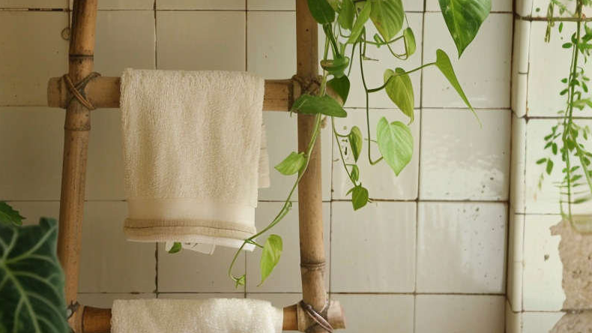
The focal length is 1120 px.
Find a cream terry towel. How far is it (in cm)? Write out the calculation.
Pixel: (192, 154)
Edges: (187, 73), (199, 242)
Apparent span = √((199 - 187)² + (242 - 73)²) = 169 px
Physical span ≈ 27.5 cm
Distance = focal length · physical span / apparent span = 1120 · 27.5 / 169 = 182.2 cm
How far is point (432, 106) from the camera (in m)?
2.033
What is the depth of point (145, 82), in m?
1.805
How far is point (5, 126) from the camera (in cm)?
200.1
